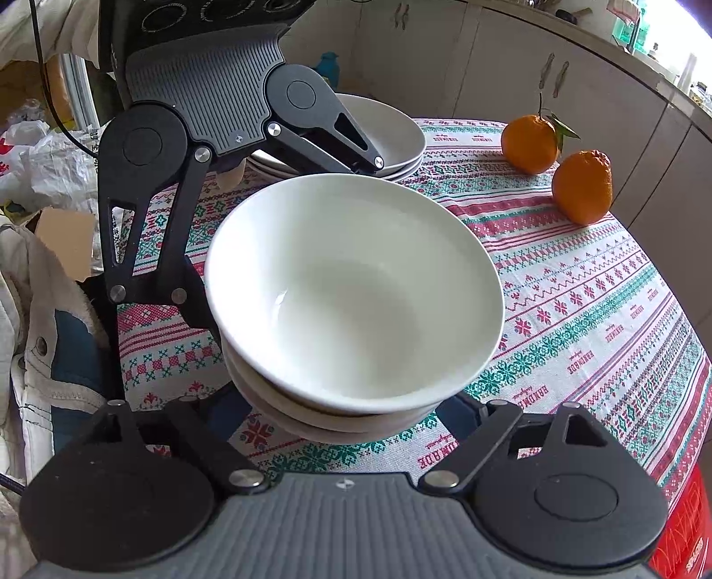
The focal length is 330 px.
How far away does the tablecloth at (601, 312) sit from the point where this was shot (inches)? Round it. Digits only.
10
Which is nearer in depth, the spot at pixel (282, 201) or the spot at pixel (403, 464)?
spot at pixel (282, 201)
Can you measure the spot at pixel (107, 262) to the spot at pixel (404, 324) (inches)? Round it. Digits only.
5
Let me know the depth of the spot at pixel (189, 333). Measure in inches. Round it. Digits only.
8
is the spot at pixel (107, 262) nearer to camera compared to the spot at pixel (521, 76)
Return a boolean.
true
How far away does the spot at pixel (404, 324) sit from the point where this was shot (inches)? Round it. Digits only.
6
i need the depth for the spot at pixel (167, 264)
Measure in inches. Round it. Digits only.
5
